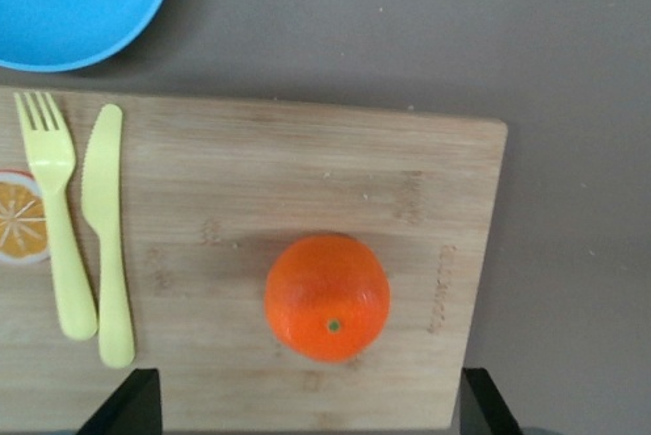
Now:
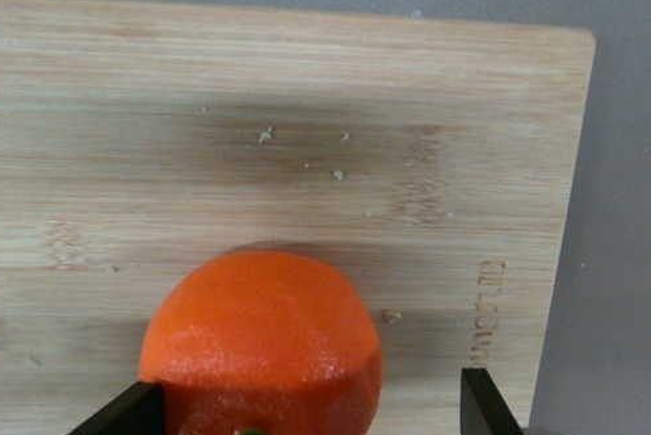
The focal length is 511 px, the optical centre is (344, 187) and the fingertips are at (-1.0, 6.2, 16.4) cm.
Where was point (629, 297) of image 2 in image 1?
[528, 268]
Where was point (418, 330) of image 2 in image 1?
[405, 283]
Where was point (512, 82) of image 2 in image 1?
[461, 149]
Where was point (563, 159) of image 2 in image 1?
[489, 190]
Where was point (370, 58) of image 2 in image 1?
[386, 135]
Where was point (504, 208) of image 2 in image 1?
[455, 216]
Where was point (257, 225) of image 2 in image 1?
[318, 222]
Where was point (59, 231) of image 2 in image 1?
[209, 224]
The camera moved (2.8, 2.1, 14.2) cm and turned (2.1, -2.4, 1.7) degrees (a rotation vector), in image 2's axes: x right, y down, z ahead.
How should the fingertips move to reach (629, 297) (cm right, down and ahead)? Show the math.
In image 1: (528, 268)
Lens distortion: small
Corrected for the turn = (528, 268) rotated by (-2.1, 2.4, -1.7) degrees = (557, 283)
Disparity in x = 557 - 629 = -72 px
Pixels from centre = 557 - 344 = 213 px
Depth = (focal length × move right - pixels from centre × move ahead) / disparity = (511 × 2.8 - 213 × 14.2) / (-72) = (1430.8 - 3024.6) / (-72) = -1593.8 / (-72) = 22.1 cm
Right of the camera ≈ 12.5 cm
Down from the camera ≈ 4.8 cm
From the fingertips = (right, down, depth) - fingertips = (12.5, 4.8, 22.1) - (-1.0, 6.2, 16.4) = (13.5, -1.4, 5.7) cm
Would closing now pinch that exact spot? no
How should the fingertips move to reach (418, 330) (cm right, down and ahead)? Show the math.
In image 1: (405, 283)
Lens distortion: small
Corrected for the turn = (405, 283) rotated by (-2.1, 2.4, -1.7) degrees = (431, 301)
Disparity in y = 301 - 330 = -29 px
Pixels from centre = 301 - 187 = 114 px
Depth = (focal length × move down - pixels from centre × move ahead) / disparity = (511 × 2.1 - 114 × 14.2) / (-29) = (1073.1 - 1618.8) / (-29) = -545.7 / (-29) = 18.8 cm
Right of the camera = (x - centre x) × depth / focal length = (418 - 344) × 18.8 / 511 = 2.7 cm
Down from the camera = (y - centre y) × depth / focal length = (330 - 187) × 18.8 / 511 = 5.3 cm
From the fingertips = (right, down, depth) - fingertips = (2.7, 5.3, 18.8) - (-1.0, 6.2, 16.4) = (3.7, -0.9, 2.4) cm
Would closing now pinch that exact spot? no
